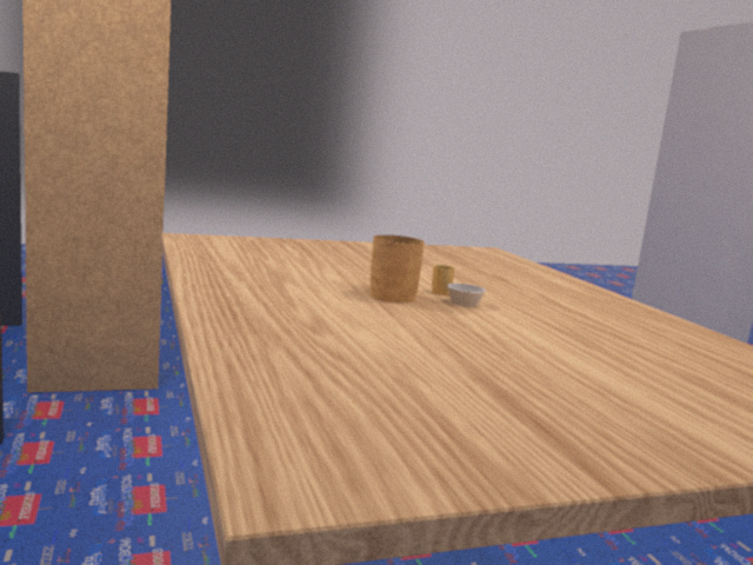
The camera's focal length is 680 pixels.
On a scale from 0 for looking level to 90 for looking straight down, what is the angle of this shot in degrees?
Roughly 12 deg
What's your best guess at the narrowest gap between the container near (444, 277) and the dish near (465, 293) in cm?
Roughly 1.7cm
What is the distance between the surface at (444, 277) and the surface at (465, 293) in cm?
Roughly 7.4cm
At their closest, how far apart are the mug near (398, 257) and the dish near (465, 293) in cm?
Roughly 4.7cm
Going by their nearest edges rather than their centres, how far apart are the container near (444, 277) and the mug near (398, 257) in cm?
Roughly 4.6cm
